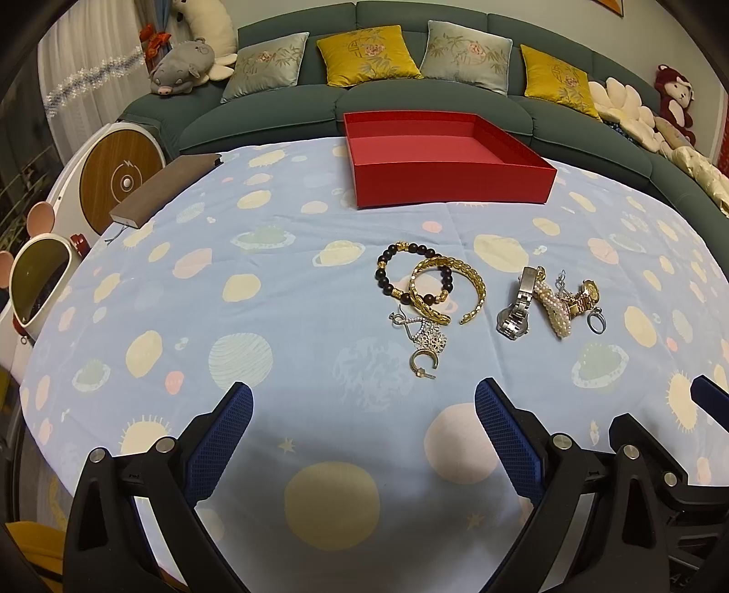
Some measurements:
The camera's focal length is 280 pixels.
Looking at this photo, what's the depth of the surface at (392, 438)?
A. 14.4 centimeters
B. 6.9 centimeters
A. 14.4 centimeters
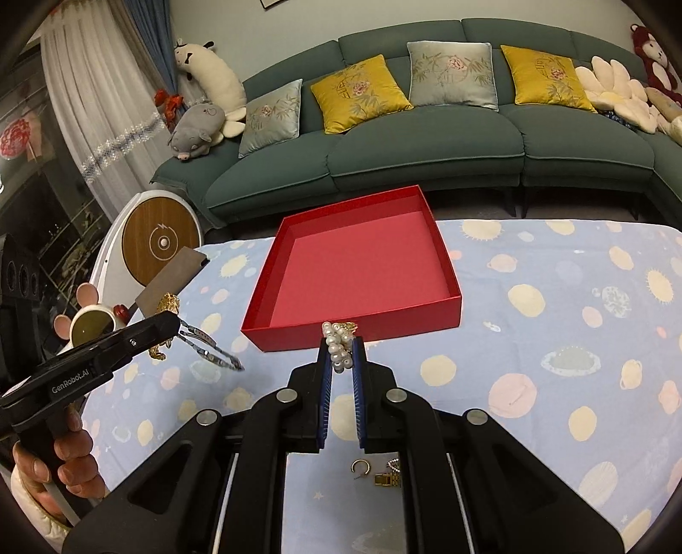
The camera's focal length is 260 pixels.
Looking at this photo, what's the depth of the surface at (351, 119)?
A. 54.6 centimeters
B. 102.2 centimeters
B. 102.2 centimeters
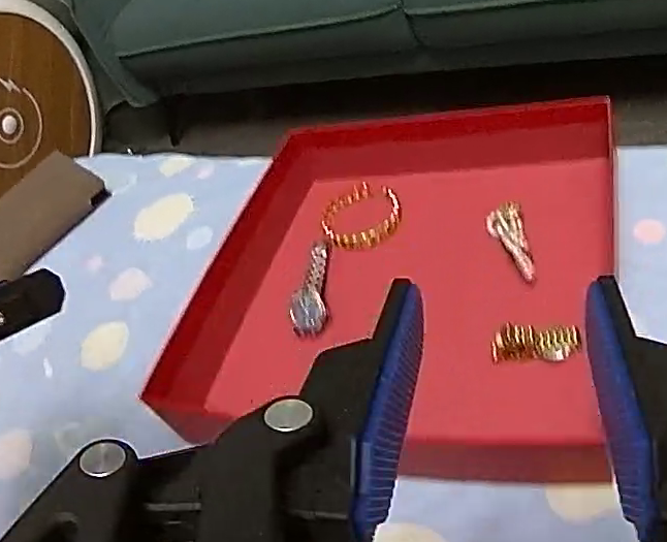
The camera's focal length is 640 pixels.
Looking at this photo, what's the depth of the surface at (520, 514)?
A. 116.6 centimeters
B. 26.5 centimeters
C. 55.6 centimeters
B. 26.5 centimeters
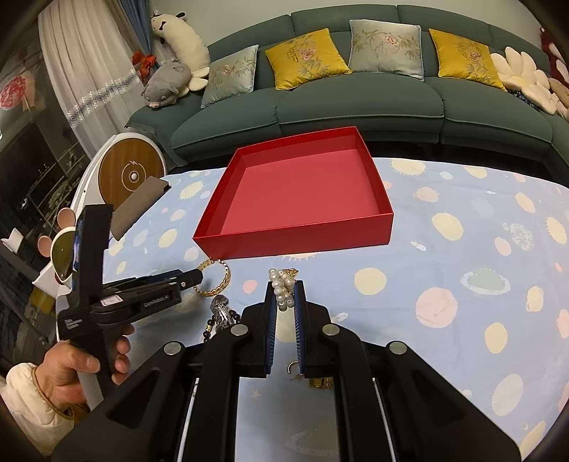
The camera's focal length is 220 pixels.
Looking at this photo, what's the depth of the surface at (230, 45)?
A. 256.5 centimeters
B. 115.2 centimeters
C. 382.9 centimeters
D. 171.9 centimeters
B. 115.2 centimeters
